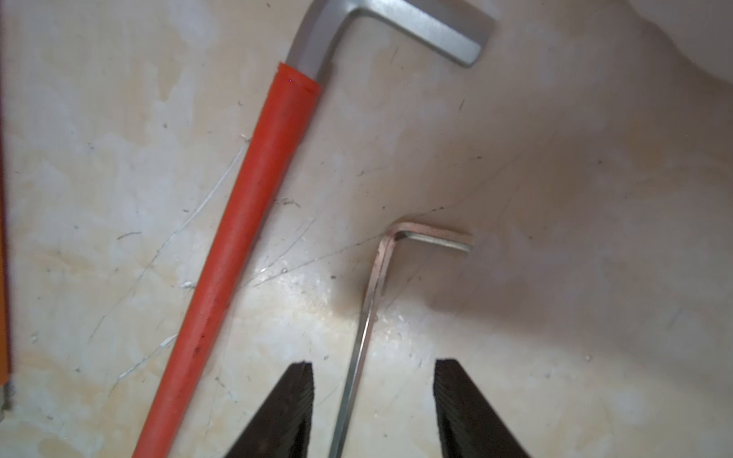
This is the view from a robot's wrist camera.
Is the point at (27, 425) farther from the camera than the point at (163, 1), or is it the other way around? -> The point at (27, 425), it's more distant.
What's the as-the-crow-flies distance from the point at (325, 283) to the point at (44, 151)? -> It comes to 4.6 inches.
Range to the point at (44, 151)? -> I'd say 4.5 inches.
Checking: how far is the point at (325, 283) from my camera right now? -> The camera is 4.7 inches from the point at (325, 283).
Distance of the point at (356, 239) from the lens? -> 4.5 inches from the camera.
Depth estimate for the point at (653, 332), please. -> Maybe 4.5 inches.
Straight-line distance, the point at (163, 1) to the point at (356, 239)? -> Estimated: 3.9 inches.
